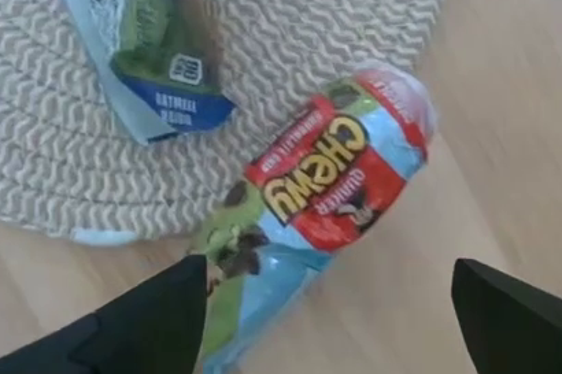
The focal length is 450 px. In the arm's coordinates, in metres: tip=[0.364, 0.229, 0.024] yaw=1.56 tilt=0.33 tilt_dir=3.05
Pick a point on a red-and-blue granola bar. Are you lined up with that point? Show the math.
Red-and-blue granola bar: at (318, 191)
Going straight down, the gripper lands at: (323, 265)
Error right in the picture ≈ -0.004 m
Error up in the picture ≈ 0.022 m
Picture right, in the arm's axes = (cos(yaw), sin(yaw)) = (cos(1.56), sin(1.56)) = (0.011, 1.000)
Picture up, in the arm's axes = (-sin(yaw), cos(yaw)) = (-1.000, 0.011)
Move = error right × picture right + error up × picture up = -0.004 × (0.011, 1.000) + 0.022 × (-1.000, 0.011) = (-0.022, -0.004) m
New position = tip + move = (0.364, 0.229) + (-0.022, -0.004) = (0.342, 0.225) m
Length of the move = √((-0.022)² + (-0.004)²) = 0.022 m
Lined up (within 0.02 m)? 0.022 ≥ 0.02, so no
